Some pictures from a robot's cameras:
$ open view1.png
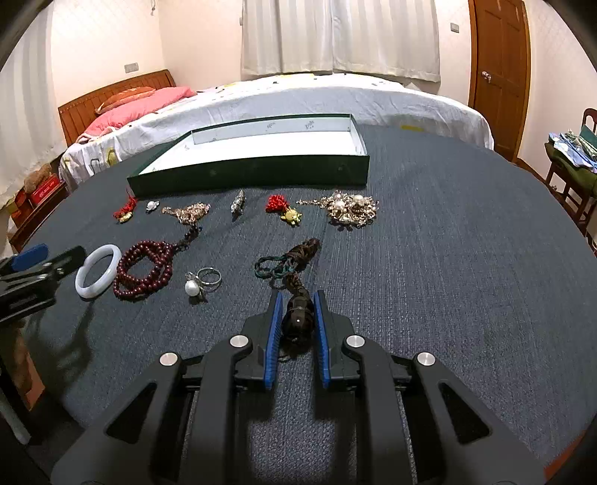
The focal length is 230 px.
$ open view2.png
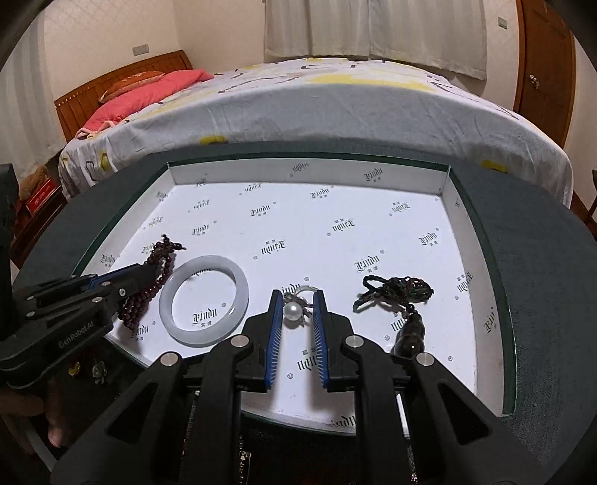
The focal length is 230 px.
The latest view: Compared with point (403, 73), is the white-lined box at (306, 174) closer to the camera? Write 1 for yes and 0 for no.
1

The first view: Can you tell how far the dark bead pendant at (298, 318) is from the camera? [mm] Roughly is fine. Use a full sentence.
Relative to the camera, the dark bead pendant at (298, 318) sits at a depth of 105 mm.

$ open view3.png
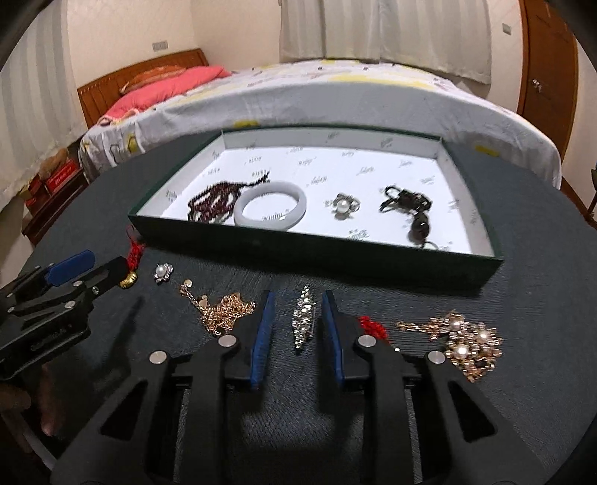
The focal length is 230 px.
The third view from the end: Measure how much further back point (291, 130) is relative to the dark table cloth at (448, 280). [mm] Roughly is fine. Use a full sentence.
The distance from the camera to point (291, 130) exceeds that to the dark table cloth at (448, 280) by 254 mm.

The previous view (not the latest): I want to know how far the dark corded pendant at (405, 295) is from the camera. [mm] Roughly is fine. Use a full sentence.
The dark corded pendant at (405, 295) has a depth from the camera of 126 mm.

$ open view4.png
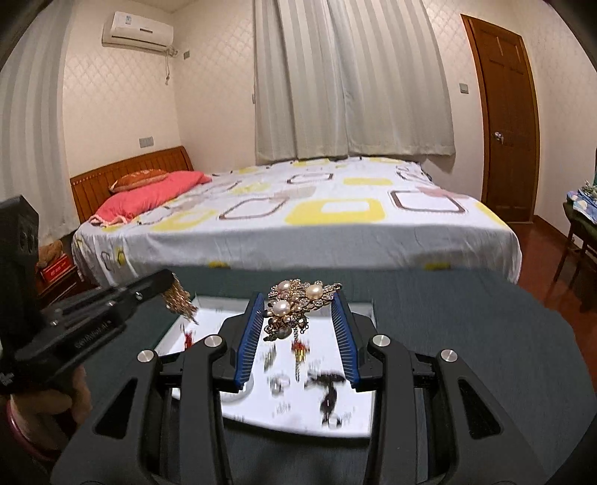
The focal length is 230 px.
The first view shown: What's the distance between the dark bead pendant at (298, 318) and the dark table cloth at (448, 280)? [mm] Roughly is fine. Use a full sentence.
Taking depth into account, the dark bead pendant at (298, 318) and the dark table cloth at (448, 280) are 115 mm apart.

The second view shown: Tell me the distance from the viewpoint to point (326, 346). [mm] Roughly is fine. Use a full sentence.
Looking through the camera, point (326, 346) is about 76 mm away.

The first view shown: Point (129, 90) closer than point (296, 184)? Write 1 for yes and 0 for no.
0

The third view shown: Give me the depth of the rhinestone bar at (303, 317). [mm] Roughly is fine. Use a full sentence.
The distance from the camera to the rhinestone bar at (303, 317) is 134 mm.

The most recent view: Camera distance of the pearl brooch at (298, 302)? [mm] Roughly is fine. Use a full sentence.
Looking through the camera, the pearl brooch at (298, 302) is about 124 mm away.

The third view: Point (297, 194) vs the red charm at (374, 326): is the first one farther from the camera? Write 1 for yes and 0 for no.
1

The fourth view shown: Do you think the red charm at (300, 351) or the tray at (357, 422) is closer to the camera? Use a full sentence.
Comparing the red charm at (300, 351) and the tray at (357, 422), the smaller distance from the camera belongs to the tray.

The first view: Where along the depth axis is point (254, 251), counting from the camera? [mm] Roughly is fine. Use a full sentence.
From where the picture was taken, point (254, 251) is about 178 mm away.

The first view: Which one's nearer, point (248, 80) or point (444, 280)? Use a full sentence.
Comparing how far point (248, 80) and point (444, 280) are from the camera, the nearer is point (444, 280).

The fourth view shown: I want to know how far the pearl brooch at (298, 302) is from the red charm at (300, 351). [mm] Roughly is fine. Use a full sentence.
The actual distance between the pearl brooch at (298, 302) and the red charm at (300, 351) is close to 219 mm.

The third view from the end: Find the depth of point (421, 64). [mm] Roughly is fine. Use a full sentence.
The distance from the camera to point (421, 64) is 1048 mm.

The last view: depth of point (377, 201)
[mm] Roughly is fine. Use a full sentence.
Looking through the camera, point (377, 201) is about 642 mm away.

